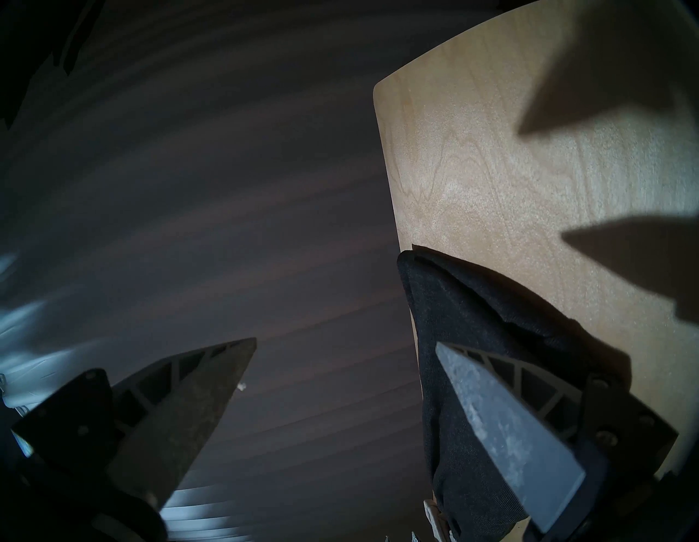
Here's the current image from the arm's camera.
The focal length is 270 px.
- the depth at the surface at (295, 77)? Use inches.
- about 26in
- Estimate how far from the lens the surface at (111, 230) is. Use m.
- about 0.70m
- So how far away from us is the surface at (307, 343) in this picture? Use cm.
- about 101cm
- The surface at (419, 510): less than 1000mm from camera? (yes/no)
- no
